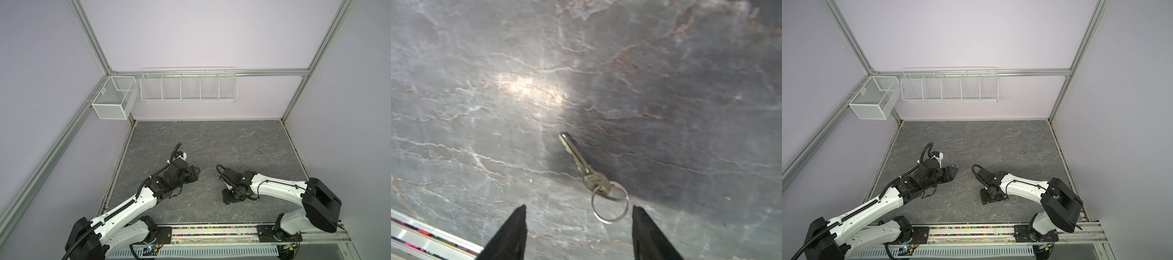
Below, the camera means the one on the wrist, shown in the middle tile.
aim check on the key @ (583, 169), tolerance 3 centimeters Yes
How much farther forward along the gripper's axis is the key @ (583, 169) than the fingertips in cm? A rough figure will do. Reply in plain English. The key @ (583, 169) is 2 centimeters ahead.
